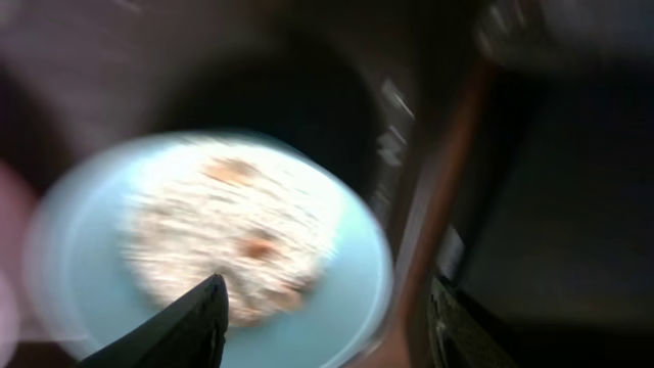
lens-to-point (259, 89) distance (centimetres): 14.1
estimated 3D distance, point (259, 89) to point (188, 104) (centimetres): 3.1
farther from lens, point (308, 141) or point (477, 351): point (308, 141)
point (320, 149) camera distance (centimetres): 15.4
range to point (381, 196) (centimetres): 16.6
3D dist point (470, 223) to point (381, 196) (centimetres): 5.3
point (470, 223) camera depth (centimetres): 17.7
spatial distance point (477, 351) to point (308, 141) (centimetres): 10.8
